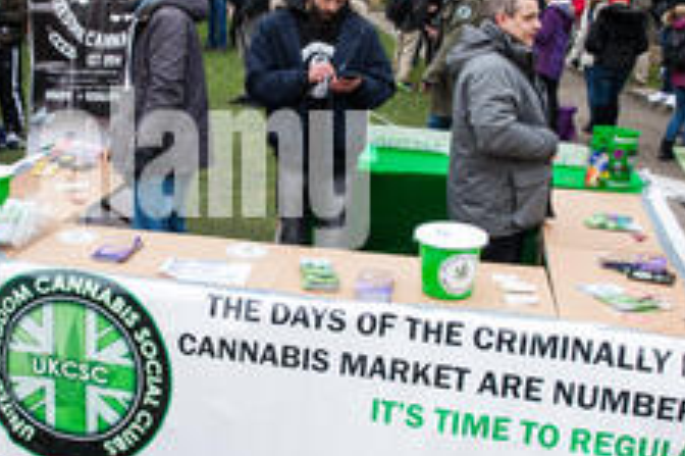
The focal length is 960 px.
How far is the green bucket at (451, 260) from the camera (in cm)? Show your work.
Edges: (449, 220), (449, 301)
Actual size ≈ 27.6 cm
Apparent size = 301 - 220 = 81 px
Distance from the camera = focal length × actual size / apparent size = 960 × 27.6 / 81 = 327.1 cm
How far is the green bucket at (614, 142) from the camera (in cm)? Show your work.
Edges: (590, 140), (639, 143)
Actual size ≈ 25.4 cm
Apparent size = √((639 - 590)² + (143 - 140)²) = 49 px
Distance from the camera = focal length × actual size / apparent size = 960 × 25.4 / 49 = 497.6 cm
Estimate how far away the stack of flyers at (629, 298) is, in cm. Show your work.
Edges: (582, 286), (666, 310)
Actual size ≈ 30.3 cm
Apparent size = √((666 - 582)² + (310 - 286)²) = 87 px
Distance from the camera = focal length × actual size / apparent size = 960 × 30.3 / 87 = 334.3 cm
